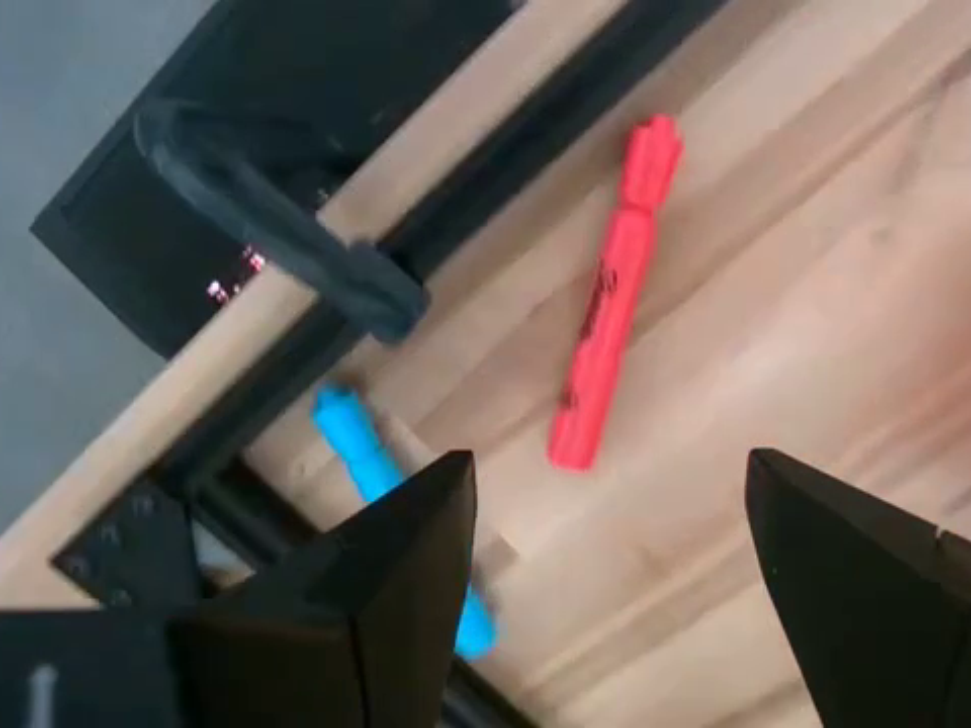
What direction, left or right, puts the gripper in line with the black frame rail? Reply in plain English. Left, judging by the image.
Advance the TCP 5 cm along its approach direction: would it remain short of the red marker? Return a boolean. True
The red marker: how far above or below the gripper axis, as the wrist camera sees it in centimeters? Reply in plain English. 0.4 cm up in the wrist view.
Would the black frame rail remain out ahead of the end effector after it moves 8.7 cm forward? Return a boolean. True
